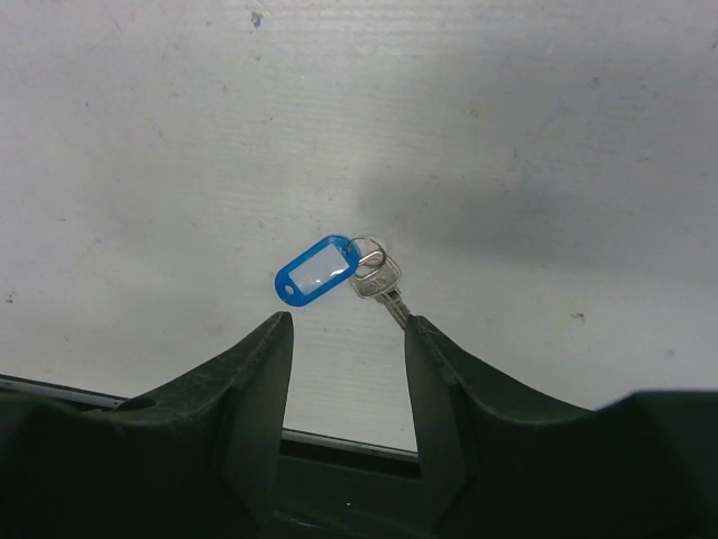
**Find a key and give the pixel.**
<379, 281>

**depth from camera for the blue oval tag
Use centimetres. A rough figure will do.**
~22 cm

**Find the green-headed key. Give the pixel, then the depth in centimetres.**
No green-headed key in view, so I can't say.

